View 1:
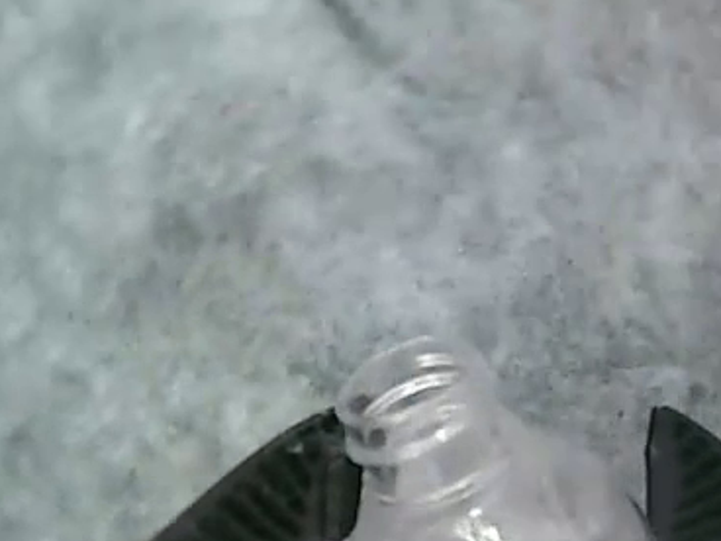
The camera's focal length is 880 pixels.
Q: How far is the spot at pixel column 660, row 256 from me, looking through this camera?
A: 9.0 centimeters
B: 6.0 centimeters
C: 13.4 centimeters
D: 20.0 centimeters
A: C: 13.4 centimeters
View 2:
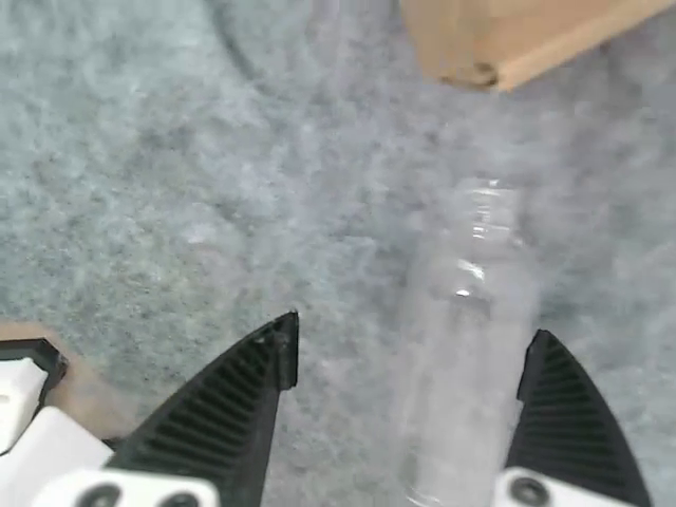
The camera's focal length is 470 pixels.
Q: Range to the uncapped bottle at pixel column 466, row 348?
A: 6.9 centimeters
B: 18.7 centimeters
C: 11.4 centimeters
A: B: 18.7 centimeters
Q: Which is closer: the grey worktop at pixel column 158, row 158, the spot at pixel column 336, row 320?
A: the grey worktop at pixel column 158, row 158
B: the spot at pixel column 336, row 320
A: A: the grey worktop at pixel column 158, row 158
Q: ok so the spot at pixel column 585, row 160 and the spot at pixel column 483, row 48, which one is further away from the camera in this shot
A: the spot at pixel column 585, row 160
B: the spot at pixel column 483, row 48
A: A: the spot at pixel column 585, row 160
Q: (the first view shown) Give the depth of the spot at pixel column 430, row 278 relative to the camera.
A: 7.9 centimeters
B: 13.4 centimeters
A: B: 13.4 centimeters
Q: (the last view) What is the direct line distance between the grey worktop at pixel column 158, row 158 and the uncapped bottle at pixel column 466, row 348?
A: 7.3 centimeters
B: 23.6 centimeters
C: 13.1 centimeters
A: C: 13.1 centimeters
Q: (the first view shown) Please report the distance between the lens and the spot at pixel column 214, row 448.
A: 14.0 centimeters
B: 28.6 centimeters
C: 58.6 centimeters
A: A: 14.0 centimeters
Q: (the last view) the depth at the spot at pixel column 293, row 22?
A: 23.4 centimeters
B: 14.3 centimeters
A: B: 14.3 centimeters
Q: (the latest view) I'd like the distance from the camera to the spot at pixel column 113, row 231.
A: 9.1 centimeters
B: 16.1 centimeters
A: B: 16.1 centimeters
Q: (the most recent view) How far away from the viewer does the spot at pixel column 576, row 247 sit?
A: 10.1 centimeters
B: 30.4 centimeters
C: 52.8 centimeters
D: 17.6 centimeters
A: D: 17.6 centimeters
